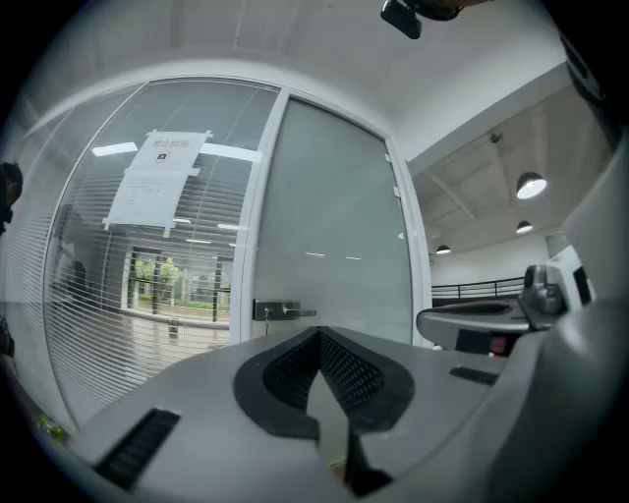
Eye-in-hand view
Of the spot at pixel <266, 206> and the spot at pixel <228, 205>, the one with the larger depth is the spot at pixel <266, 206>.
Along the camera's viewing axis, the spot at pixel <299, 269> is 55.3 cm out.
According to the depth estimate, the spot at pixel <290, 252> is 55.1 cm from the camera.
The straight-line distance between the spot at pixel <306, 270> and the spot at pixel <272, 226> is 21.0 cm.
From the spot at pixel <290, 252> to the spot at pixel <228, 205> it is 28.1 cm.
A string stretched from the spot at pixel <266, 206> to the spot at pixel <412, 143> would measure 134.2 cm.
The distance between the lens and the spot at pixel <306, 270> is 56.3 cm.
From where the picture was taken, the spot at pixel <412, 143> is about 97.6 cm away.
